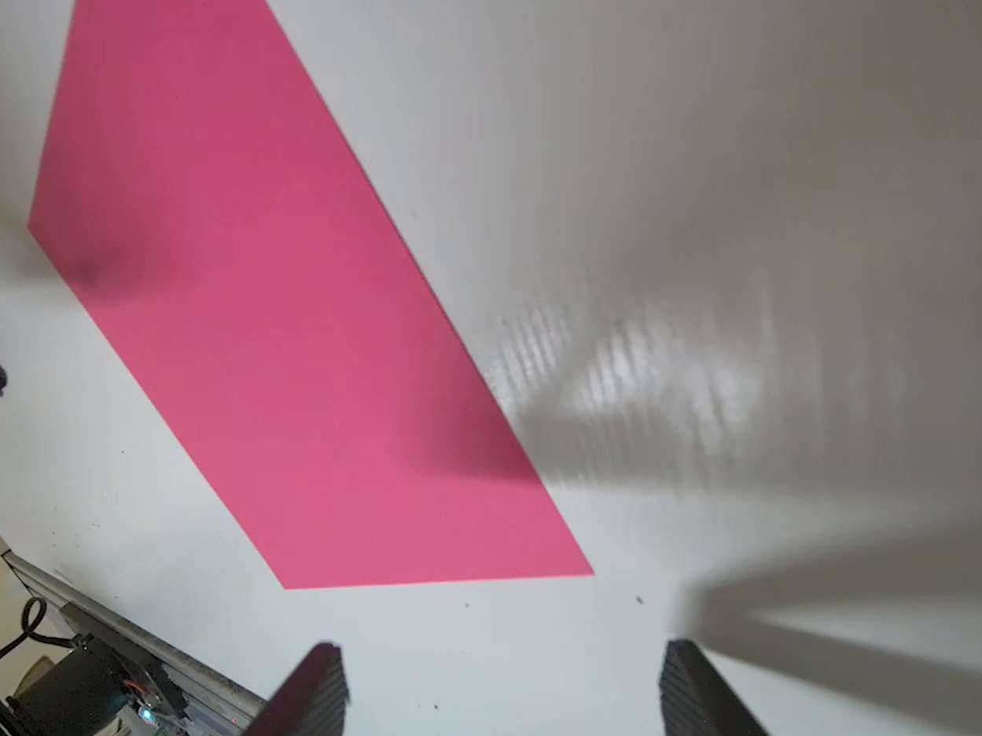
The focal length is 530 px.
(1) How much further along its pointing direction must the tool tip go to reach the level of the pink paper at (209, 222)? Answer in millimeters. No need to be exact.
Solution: ~51 mm.
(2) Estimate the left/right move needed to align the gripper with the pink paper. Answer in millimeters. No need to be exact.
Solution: Left by 61 mm.
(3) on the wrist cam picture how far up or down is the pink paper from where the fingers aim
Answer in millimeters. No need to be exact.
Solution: Up by 65 mm.
